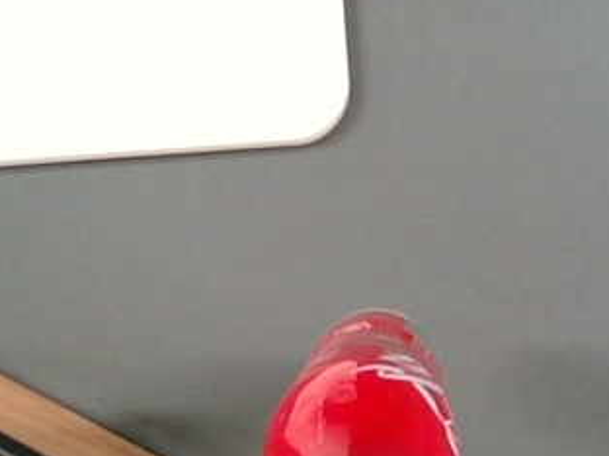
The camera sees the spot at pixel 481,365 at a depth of 18.2 inches.
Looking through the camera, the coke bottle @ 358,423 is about 7.5 inches away.
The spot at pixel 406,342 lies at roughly 10.1 inches from the camera.
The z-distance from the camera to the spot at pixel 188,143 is 18.6 inches.
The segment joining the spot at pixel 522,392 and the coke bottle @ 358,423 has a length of 11.8 inches.
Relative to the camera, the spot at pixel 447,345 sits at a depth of 18.3 inches.
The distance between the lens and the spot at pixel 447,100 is 17.8 inches.
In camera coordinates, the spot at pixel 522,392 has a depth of 18.1 inches.
